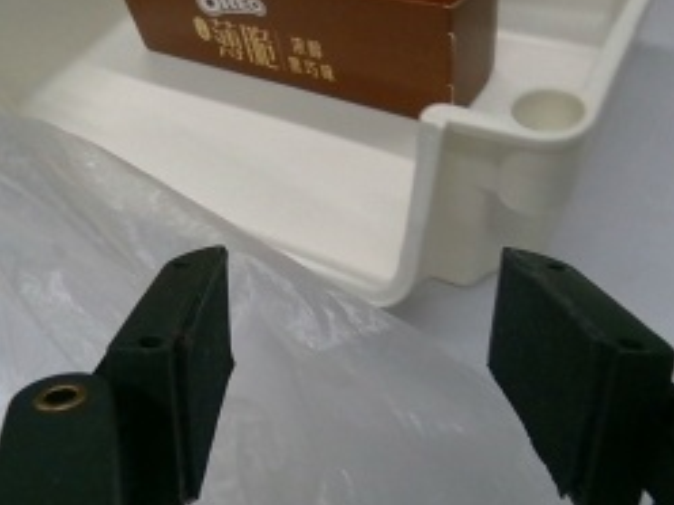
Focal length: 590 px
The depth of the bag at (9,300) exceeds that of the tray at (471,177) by 0.077 meters.
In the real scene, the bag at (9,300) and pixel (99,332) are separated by 0.051 meters, point to point.
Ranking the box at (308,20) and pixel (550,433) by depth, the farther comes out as the box at (308,20).
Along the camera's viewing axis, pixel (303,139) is 0.263 meters out.
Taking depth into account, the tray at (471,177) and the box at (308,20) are 0.134 meters apart.
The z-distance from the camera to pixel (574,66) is 0.268 meters.
